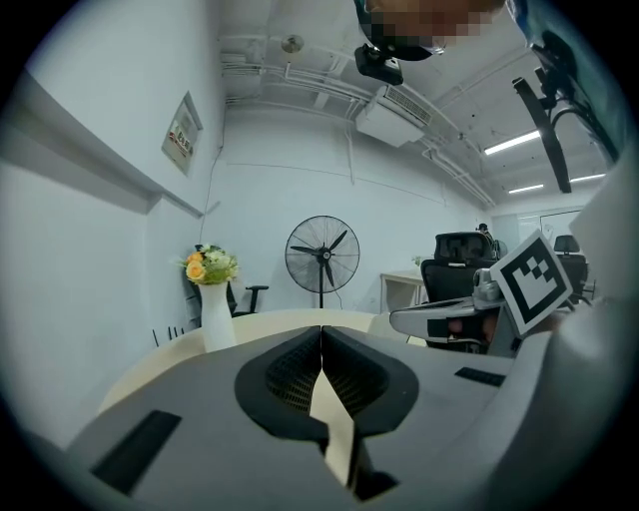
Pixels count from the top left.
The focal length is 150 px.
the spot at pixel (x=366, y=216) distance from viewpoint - 218.4 centimetres
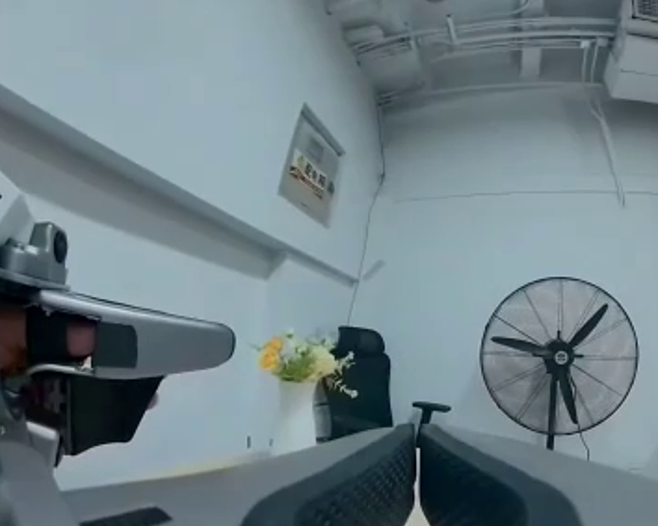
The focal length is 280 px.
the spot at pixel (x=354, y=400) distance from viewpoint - 155.1 centimetres
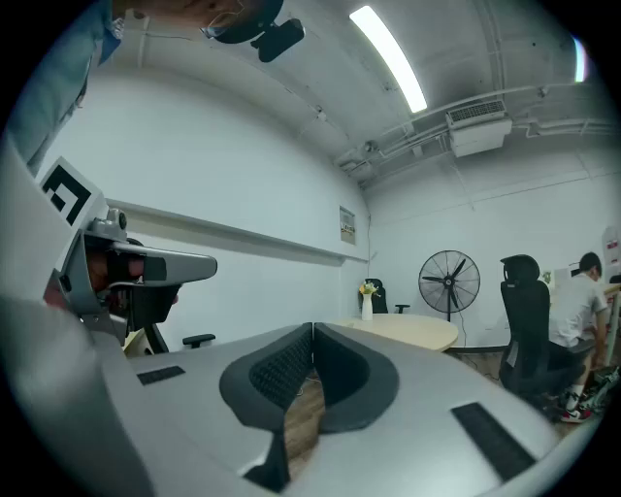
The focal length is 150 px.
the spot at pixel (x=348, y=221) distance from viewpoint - 242.2 centimetres
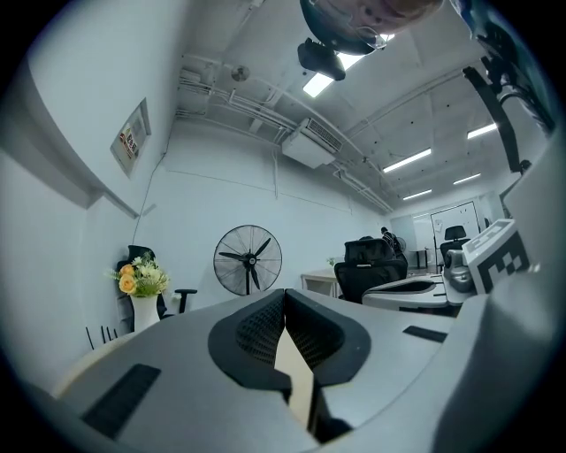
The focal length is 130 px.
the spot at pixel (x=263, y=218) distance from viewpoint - 211.3 centimetres
